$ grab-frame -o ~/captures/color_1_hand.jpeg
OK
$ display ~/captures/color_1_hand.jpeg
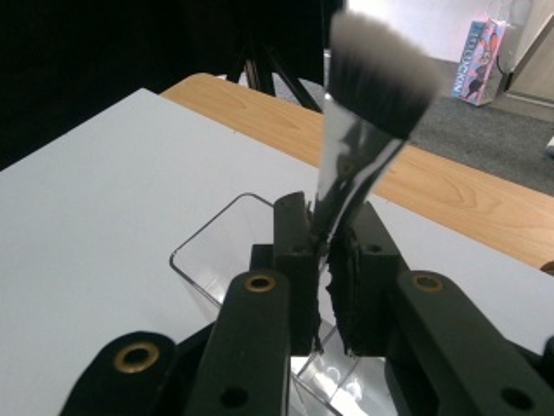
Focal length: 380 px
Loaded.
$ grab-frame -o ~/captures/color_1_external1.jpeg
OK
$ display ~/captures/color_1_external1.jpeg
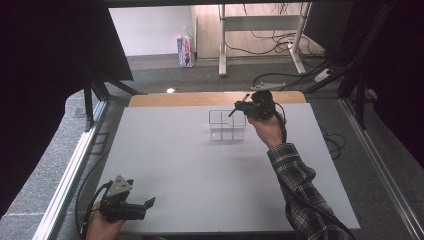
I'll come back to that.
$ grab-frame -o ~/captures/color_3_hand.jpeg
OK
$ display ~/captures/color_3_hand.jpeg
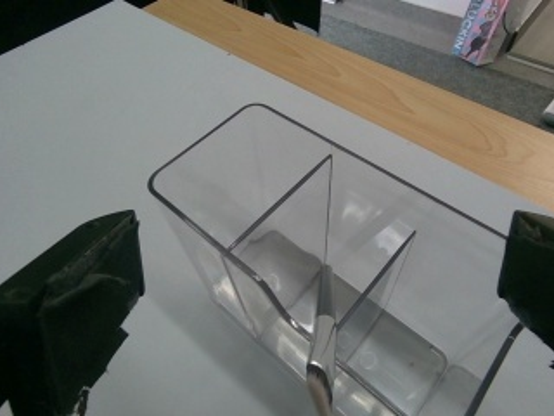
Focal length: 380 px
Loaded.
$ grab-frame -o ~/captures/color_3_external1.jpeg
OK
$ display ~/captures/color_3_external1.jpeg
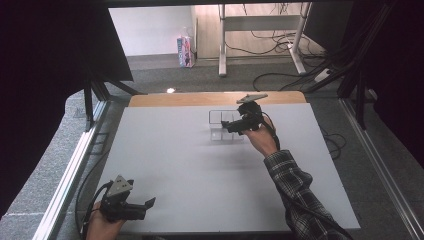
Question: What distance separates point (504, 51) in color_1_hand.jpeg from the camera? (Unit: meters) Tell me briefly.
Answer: Close to 1.367 m.

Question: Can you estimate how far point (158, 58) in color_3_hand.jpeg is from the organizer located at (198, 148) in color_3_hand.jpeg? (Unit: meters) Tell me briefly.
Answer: They're about 0.269 m apart.

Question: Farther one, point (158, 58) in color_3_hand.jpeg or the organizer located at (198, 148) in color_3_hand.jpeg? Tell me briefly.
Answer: It would be point (158, 58) in color_3_hand.jpeg.

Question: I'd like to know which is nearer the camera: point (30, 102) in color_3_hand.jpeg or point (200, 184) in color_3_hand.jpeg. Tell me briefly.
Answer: Pretty sure it's point (200, 184) in color_3_hand.jpeg.

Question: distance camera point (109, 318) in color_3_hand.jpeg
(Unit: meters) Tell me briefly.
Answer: Around 0.076 m.

